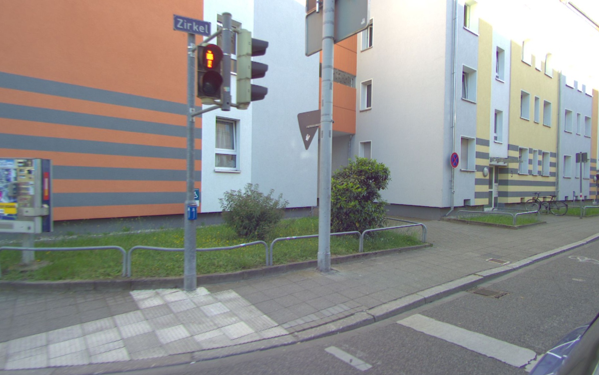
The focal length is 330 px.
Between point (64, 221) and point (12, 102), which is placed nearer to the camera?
point (12, 102)

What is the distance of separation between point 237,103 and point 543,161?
20652 millimetres

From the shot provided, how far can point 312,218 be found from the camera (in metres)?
10.2

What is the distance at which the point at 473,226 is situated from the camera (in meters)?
11.1

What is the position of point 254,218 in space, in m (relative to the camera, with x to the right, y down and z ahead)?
(-0.92, 0.61, 6.75)

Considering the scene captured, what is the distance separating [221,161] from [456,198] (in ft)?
30.3

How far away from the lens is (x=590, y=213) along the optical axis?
1603 centimetres

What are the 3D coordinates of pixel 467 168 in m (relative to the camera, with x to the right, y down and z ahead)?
(6.86, -0.75, 13.81)

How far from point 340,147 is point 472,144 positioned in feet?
19.5

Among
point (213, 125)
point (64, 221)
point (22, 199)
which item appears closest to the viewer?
point (22, 199)

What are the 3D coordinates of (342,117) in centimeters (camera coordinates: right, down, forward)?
(199, -314, 1556)

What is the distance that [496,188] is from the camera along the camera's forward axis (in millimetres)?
16404

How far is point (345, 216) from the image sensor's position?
789 cm

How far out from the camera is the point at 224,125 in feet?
32.8

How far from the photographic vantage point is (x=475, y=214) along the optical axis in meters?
12.7

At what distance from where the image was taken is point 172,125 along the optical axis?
28.0ft

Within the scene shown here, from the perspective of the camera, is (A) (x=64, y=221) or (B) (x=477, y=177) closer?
(A) (x=64, y=221)

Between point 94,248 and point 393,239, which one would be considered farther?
point 393,239

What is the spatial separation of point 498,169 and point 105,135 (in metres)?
16.9

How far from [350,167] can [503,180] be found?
12083 mm

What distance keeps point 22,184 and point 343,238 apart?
5734mm

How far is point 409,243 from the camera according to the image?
25.4 feet

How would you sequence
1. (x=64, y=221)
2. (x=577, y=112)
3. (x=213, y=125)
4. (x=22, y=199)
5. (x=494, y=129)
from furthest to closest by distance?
(x=577, y=112) → (x=494, y=129) → (x=213, y=125) → (x=64, y=221) → (x=22, y=199)
